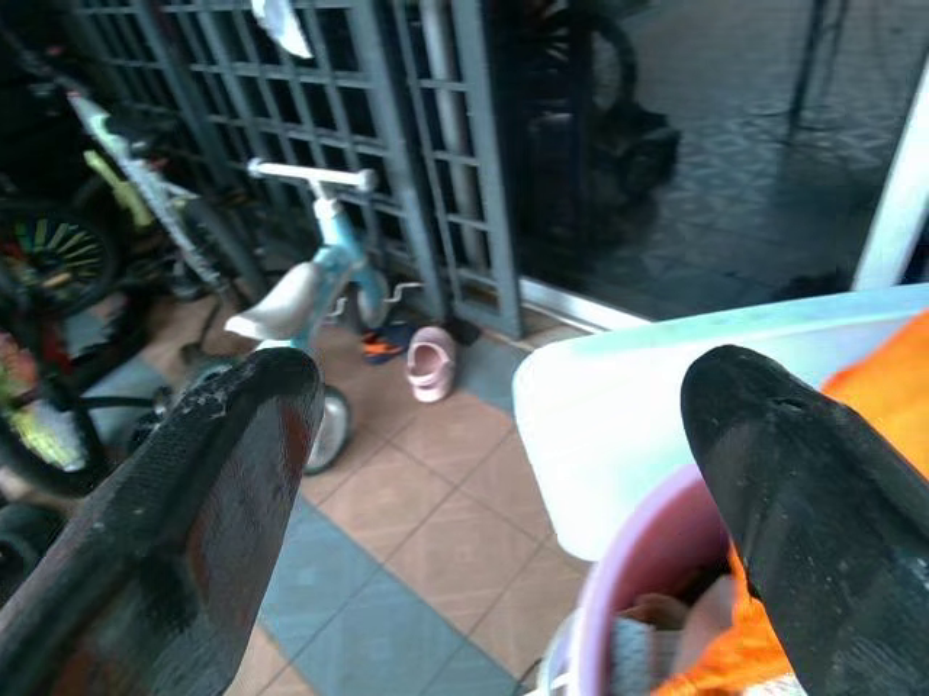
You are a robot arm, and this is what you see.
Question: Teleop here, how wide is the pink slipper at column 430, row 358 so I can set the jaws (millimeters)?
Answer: 97

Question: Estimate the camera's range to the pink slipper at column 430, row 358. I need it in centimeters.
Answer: 123.9

